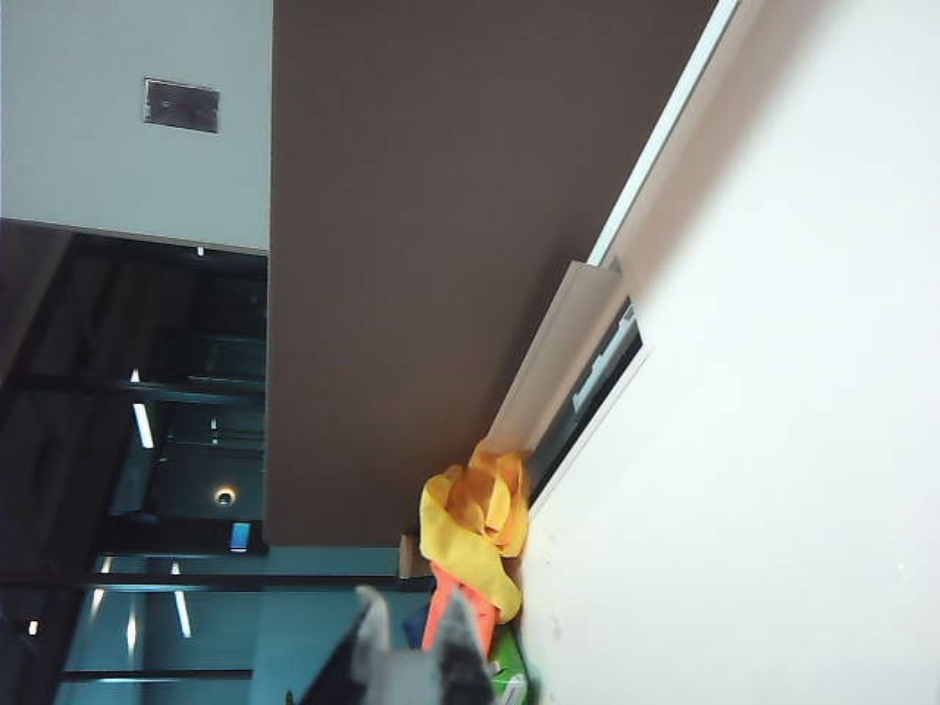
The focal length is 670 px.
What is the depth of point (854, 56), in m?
0.39
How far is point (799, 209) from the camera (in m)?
0.43
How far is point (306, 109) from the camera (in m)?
0.53
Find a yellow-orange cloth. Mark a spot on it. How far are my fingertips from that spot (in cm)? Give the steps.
Where the fingertips would meet: pixel (415, 610), depth ≈ 9.6 cm
Yellow-orange cloth: pixel (475, 507), depth ≈ 93.8 cm
Ahead = object depth − fingertip depth = 93.8 − 9.6 = 84.2 cm
Right of the fingertips ≈ 0.4 cm
Down from the fingertips ≈ 18.4 cm
Total distance = √(ahead² + right² + down²) = √(84.2² + 0.4² + 18.4²) = 86.2 cm
